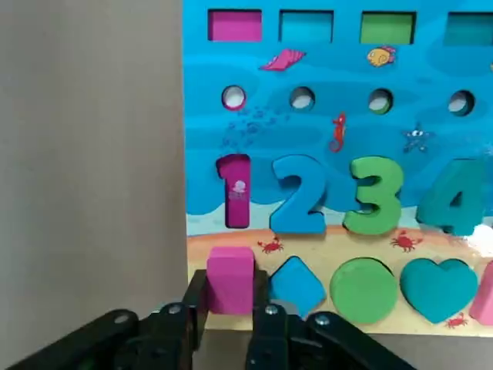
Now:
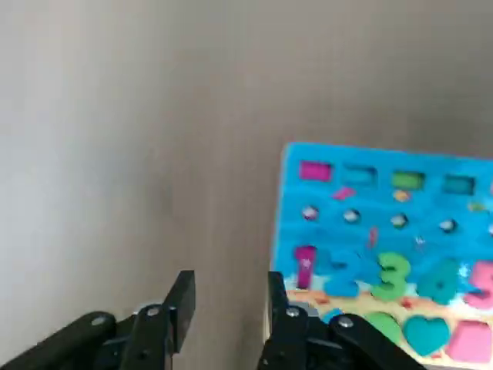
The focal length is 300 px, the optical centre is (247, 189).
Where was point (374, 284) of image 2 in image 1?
[349, 211]
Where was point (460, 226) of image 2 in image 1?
[478, 102]
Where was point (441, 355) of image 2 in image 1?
[464, 320]
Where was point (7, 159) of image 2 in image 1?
out of view
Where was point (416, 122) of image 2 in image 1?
out of view
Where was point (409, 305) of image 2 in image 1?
[407, 243]
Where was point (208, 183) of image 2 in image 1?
[75, 70]
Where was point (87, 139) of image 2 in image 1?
out of view
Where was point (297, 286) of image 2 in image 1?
[229, 225]
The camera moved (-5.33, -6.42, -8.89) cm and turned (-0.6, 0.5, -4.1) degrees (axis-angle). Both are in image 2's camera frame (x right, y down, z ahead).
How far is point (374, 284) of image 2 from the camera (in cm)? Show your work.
In image 1: (349, 211)
Lens distortion: small
With the camera's turn undone = (349, 211) rotated by (0.6, -0.5, 4.1) degrees = (344, 215)
Disparity in y = 215 - 284 = -69 px
Pixels from centre = 215 - 189 = 26 px
Depth = (focal length · move down - pixels from centre · move ahead) / disparity = (300 · (-6.42) - 26 · (-8.89)) / (-69) = (-1926 - (-231.14)) / (-69) = -1694.86 / (-69) = 24.6 cm
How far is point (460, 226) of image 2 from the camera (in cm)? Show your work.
In image 1: (478, 102)
Lens distortion: small
With the camera's turn undone = (478, 102) rotated by (0.6, -0.5, 4.1) degrees = (480, 116)
Disparity in y = 116 - 226 = -110 px
Pixels from centre = 116 - 189 = -73 px
Depth = (focal length · move down - pixels from centre · move ahead) / disparity = (300 · (-6.42) - (-73) · (-8.89)) / (-110) = (-1926 - 648.97) / (-110) = -2574.97 / (-110) = 23.4 cm
